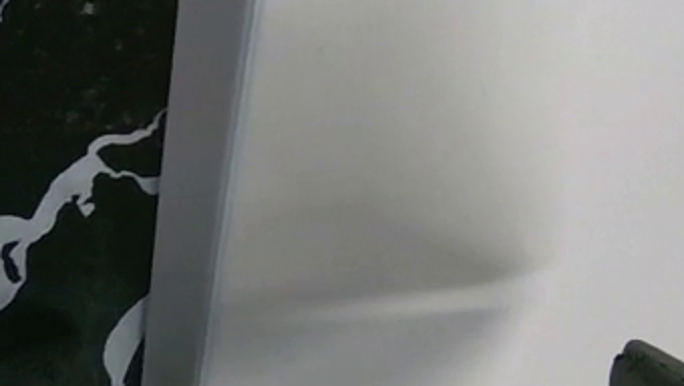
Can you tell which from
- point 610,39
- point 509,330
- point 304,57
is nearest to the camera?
point 304,57

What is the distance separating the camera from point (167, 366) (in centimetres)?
14.4

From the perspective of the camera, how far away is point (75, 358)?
139mm

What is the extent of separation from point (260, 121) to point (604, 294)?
98mm

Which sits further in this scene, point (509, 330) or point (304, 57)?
point (509, 330)

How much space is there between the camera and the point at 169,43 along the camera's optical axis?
12.5 centimetres

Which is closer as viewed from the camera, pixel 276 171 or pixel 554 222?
pixel 276 171

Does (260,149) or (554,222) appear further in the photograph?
(554,222)

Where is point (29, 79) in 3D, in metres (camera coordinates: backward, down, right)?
(-0.119, -0.015, -0.042)

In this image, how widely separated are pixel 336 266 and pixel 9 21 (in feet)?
0.192

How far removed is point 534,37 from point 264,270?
0.178ft

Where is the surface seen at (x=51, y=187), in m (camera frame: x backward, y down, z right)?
(-0.129, -0.001, -0.043)

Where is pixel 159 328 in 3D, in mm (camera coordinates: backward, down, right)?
(-145, 23, -30)

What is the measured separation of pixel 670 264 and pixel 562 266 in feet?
0.120

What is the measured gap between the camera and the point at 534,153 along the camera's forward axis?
147mm

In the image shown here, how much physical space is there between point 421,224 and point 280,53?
0.042 m

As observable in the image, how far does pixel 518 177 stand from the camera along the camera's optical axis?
0.485 feet

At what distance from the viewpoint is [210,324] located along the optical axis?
0.131 meters

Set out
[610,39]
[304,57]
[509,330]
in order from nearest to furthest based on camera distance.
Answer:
[304,57] → [610,39] → [509,330]

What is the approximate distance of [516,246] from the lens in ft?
0.516

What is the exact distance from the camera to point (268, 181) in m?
0.123

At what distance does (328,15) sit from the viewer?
0.115 m

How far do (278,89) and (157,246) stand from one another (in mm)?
40
